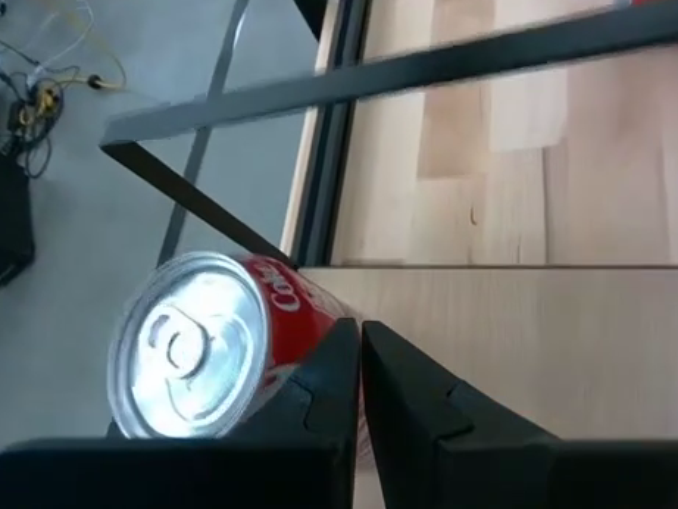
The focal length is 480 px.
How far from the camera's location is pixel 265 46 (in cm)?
173.0

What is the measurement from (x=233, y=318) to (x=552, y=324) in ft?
0.465

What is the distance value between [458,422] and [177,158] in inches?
71.34

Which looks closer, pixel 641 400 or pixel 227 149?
pixel 641 400

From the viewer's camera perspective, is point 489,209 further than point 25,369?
No

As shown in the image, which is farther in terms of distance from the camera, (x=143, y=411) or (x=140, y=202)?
(x=140, y=202)

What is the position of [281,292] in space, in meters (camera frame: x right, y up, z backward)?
(-0.016, -0.010, -0.127)

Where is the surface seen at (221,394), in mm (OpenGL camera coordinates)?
(-29, -34, -115)

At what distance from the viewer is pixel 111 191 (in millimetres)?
1828

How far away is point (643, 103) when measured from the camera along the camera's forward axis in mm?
264

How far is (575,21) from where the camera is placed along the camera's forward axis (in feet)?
0.314

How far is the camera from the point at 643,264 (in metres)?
0.237

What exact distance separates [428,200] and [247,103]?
18.6 cm

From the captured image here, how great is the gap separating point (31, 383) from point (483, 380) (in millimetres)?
1884

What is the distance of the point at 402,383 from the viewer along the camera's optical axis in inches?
2.90

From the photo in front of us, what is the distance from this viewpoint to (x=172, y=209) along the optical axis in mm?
1636

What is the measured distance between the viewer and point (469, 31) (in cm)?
33.0

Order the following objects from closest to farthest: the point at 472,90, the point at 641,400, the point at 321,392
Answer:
the point at 321,392
the point at 641,400
the point at 472,90

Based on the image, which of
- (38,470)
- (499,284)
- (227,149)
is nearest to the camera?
(38,470)

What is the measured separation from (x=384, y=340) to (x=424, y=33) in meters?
0.315

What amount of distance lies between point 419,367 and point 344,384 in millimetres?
14

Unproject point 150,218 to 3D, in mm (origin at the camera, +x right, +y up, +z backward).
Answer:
(-674, 129, -1670)

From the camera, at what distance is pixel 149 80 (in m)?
1.987
